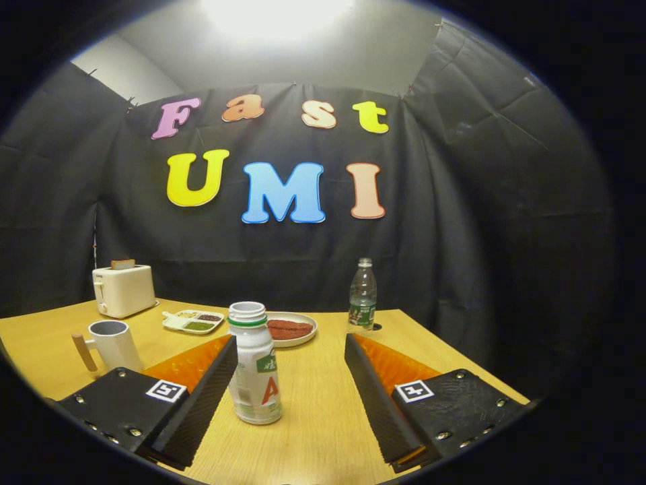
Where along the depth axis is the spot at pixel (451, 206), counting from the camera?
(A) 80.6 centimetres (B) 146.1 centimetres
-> (A)
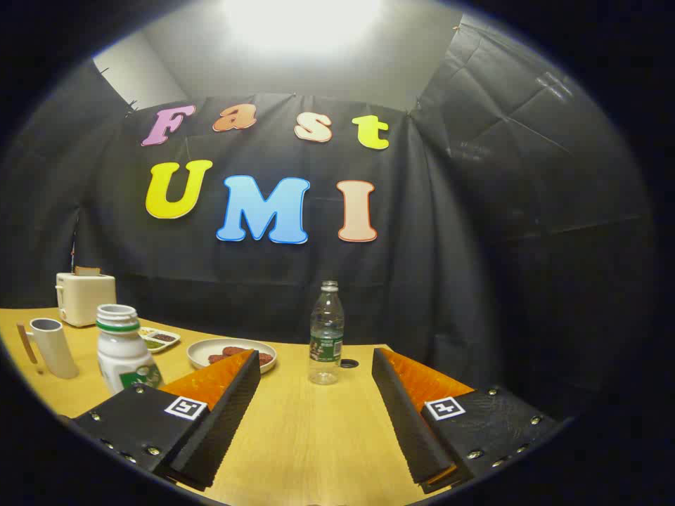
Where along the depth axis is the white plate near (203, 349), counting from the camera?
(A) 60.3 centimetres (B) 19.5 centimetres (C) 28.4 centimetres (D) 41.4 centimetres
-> (D)
